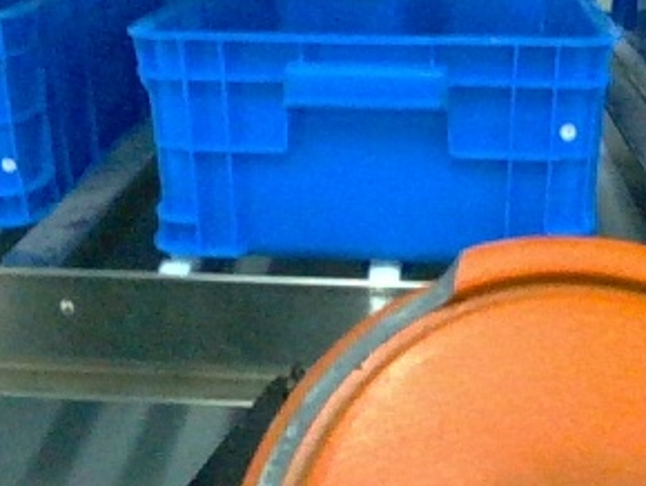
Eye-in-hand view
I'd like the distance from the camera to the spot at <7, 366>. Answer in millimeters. Estimated at 631 mm.
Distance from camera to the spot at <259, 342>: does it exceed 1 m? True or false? false
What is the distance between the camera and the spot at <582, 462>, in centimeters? That's 7.4 cm.
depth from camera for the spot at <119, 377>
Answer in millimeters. Approximately 625 mm.
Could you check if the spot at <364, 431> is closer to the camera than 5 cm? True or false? false
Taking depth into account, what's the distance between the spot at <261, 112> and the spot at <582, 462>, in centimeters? It comes to 53.1 cm.
